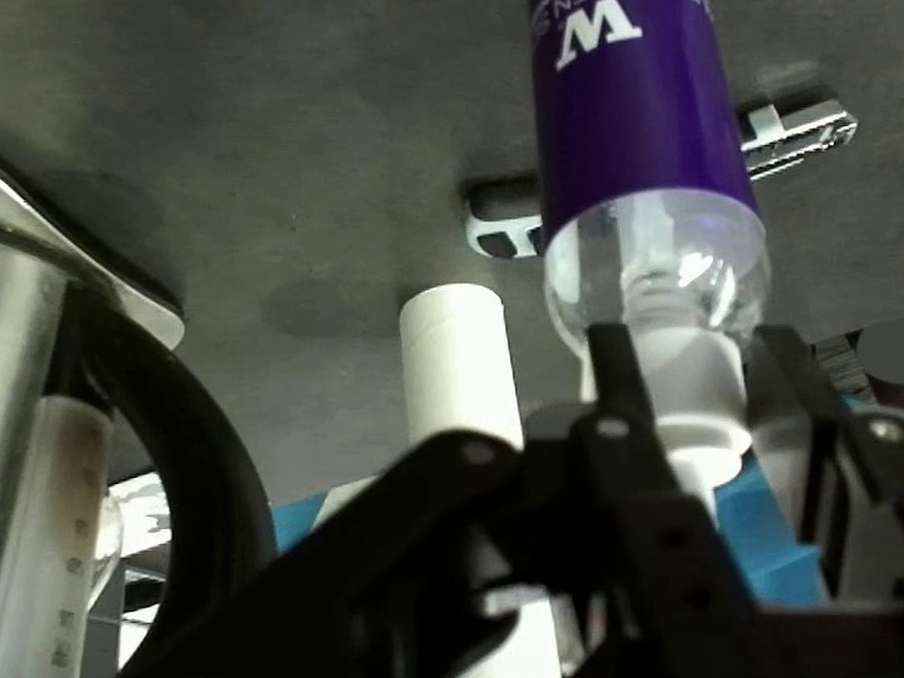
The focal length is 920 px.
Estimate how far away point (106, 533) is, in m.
0.610
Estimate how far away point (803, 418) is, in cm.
13.6
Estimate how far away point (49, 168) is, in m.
0.333
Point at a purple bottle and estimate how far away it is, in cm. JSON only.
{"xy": [648, 208], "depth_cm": 18.1}
